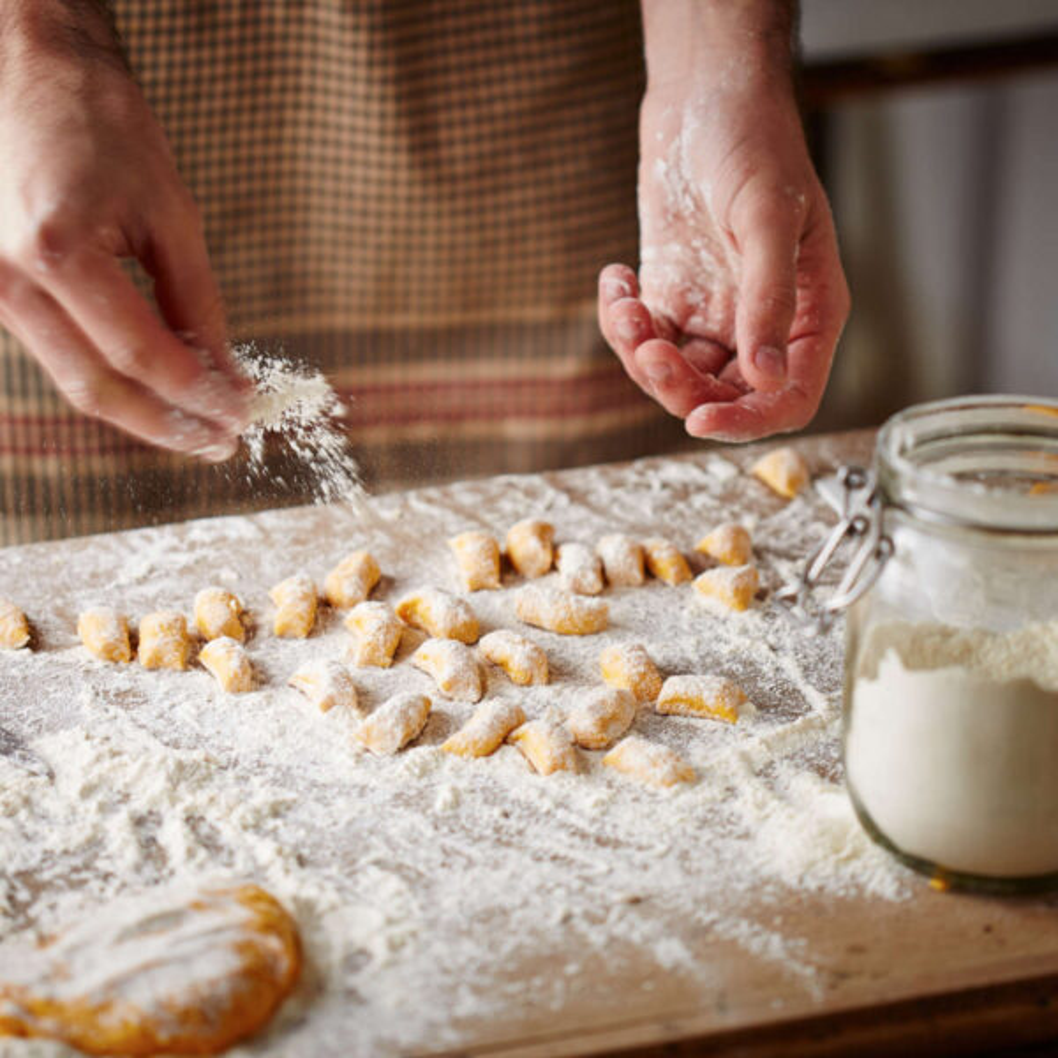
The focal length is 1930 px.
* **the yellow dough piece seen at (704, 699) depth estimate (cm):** 67.5
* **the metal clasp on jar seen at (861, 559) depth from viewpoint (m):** 0.571
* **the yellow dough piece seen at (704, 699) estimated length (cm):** 3.2
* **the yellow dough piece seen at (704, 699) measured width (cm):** 1.4
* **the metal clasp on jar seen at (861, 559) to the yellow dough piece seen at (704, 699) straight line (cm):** 12.1
